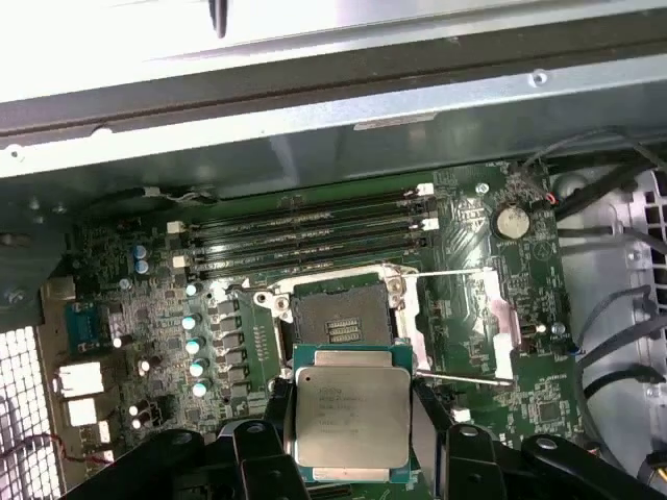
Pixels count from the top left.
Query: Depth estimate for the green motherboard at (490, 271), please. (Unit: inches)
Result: 8.2
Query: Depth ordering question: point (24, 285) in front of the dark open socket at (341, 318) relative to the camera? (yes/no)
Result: Yes
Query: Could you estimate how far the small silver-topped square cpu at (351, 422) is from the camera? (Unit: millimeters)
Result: 149
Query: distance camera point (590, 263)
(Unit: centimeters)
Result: 27.7
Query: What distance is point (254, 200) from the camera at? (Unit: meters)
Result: 0.258
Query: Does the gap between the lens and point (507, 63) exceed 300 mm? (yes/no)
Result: No
